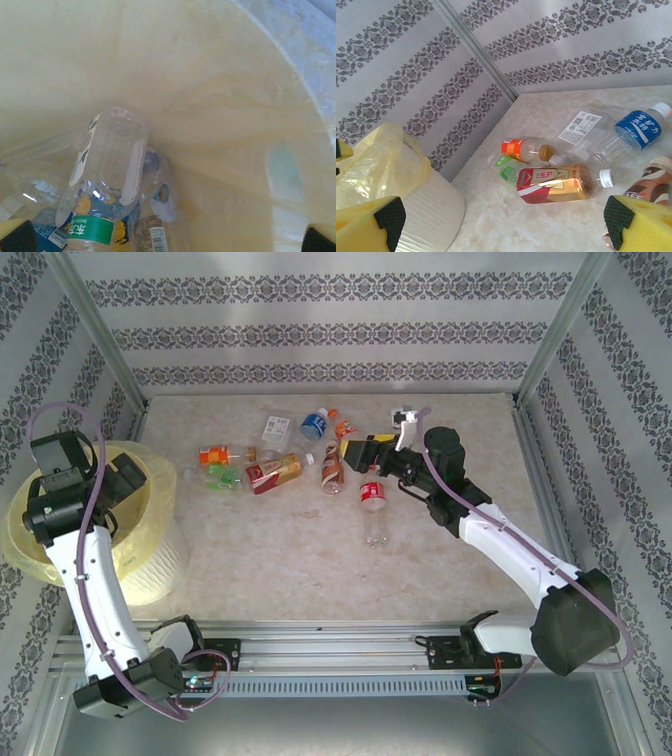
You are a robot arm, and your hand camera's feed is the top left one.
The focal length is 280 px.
To reach the yellow bag @ (227, 69), how far do I go left or right, up or down, forward or back (inches)? A rough figure will do.

right 1 inch, up 1 inch, forward 4 inches

